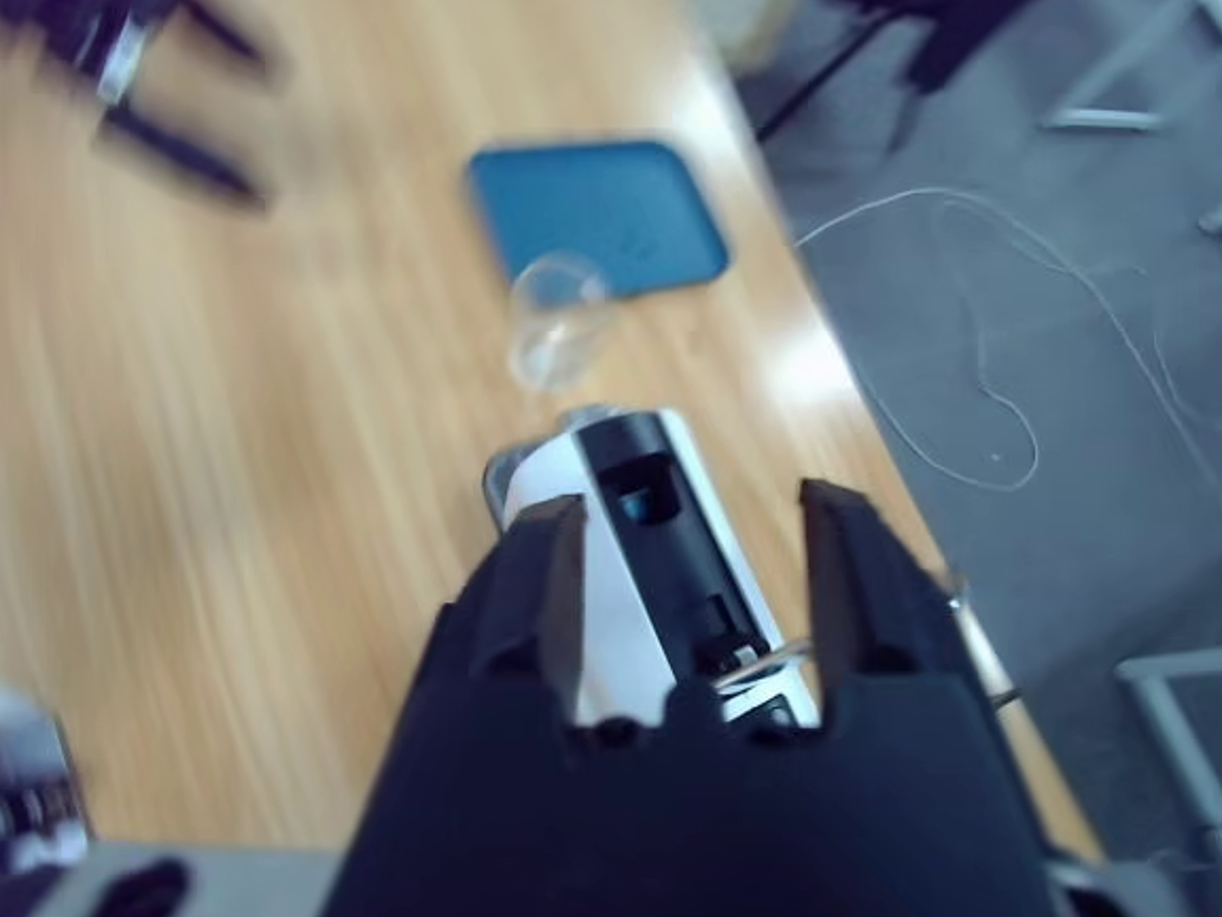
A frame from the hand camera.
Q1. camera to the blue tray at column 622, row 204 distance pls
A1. 0.635 metres

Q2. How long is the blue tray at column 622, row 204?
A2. 0.230 metres

